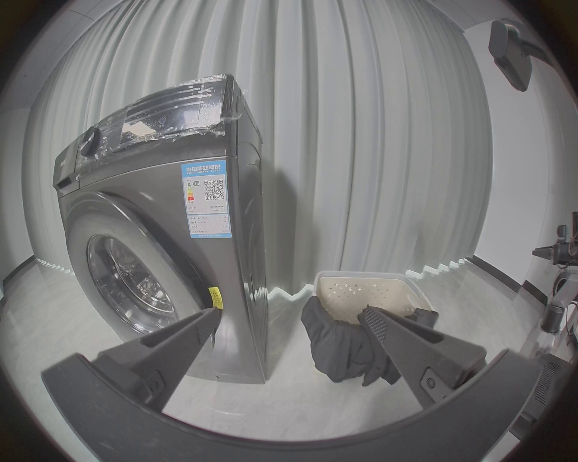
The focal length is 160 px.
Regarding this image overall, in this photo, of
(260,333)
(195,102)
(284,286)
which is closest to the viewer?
(195,102)

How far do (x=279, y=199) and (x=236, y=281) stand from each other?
0.588 meters

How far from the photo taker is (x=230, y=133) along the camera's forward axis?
0.180 meters

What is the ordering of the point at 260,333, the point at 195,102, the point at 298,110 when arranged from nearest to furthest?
the point at 195,102, the point at 260,333, the point at 298,110

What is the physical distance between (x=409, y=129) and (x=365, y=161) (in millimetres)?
365

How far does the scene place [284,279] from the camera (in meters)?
0.921

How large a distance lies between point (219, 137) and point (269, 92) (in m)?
0.679

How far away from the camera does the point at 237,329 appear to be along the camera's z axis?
298mm

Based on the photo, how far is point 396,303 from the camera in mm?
539

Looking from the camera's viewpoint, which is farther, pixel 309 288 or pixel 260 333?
pixel 309 288

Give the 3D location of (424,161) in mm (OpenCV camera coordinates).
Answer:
(839, -428, 730)

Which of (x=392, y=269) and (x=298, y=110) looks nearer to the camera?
(x=298, y=110)

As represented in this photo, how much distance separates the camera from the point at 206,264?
0.783 feet

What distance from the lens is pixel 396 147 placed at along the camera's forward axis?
0.714 meters

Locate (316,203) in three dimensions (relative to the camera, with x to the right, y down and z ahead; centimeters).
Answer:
(15.0, -14.7, 83.7)

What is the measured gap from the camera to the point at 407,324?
61 mm

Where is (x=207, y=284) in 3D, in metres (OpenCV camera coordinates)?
(-0.144, 0.095, 0.252)

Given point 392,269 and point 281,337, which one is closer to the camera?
point 281,337

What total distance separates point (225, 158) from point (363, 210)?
798 mm

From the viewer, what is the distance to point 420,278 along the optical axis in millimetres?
1013

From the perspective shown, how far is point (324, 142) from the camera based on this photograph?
716 millimetres

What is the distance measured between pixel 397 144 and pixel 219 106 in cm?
95.1

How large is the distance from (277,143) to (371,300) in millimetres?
842
